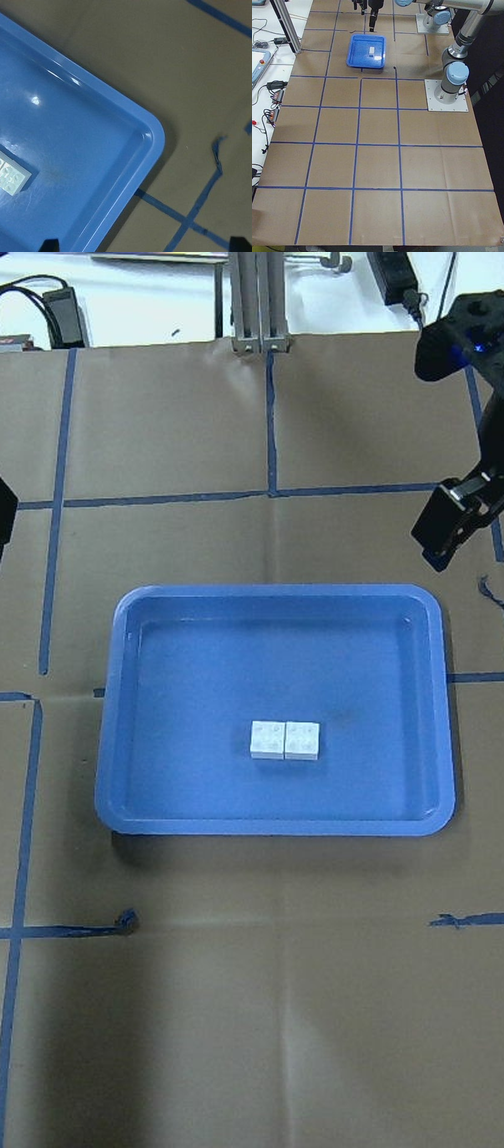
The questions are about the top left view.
**Question:** With depth held fixed, what translation aligns the gripper with the tray at (x=79, y=120)?
A) 6.8 centimeters right, 7.0 centimeters up
B) 6.8 centimeters left, 7.0 centimeters up
C) 6.8 centimeters left, 7.0 centimeters down
D) 6.8 centimeters right, 7.0 centimeters down
**Answer:** B

**Question:** With depth held fixed, what translation aligns the gripper with the blocks at (x=3, y=171)?
A) 16.5 centimeters left, 0.5 centimeters up
B) 16.5 centimeters right, 0.5 centimeters up
**Answer:** A

**Question:** Moving forward 10 centimeters along where it's aimed, does the hand stay short of the blocks at (x=3, y=171)?
A) No
B) Yes
**Answer:** B

**Question:** Distance from the jaw tips to the tray at (x=79, y=120) along the approach axis?
A) 10.2 centimeters
B) 14.5 centimeters
C) 20.6 centimeters
D) 29.3 centimeters
**Answer:** C

